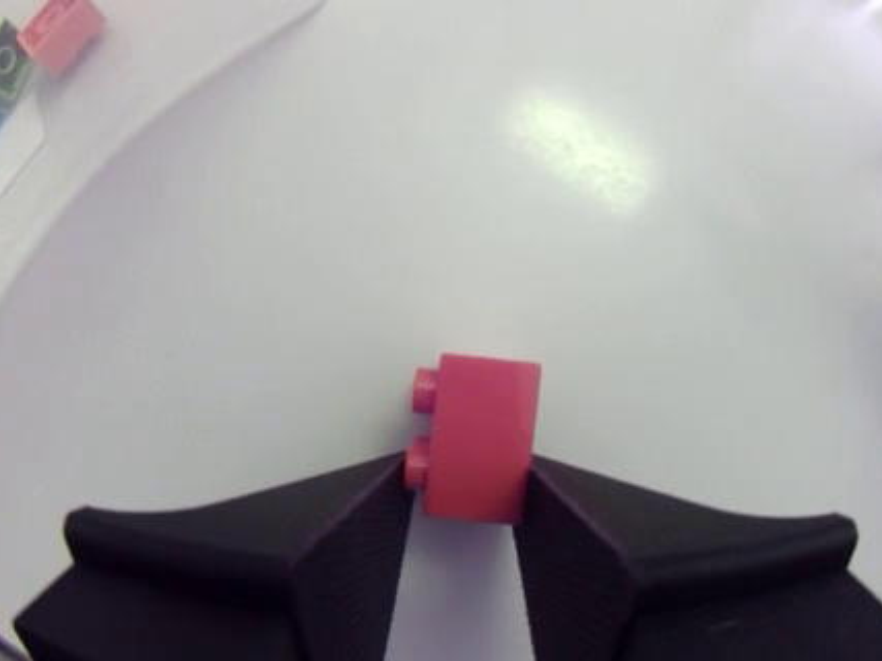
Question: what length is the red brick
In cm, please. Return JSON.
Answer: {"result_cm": 3.5}

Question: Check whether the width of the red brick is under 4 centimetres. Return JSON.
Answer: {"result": true}

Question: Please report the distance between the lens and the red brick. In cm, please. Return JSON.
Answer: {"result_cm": 9.5}

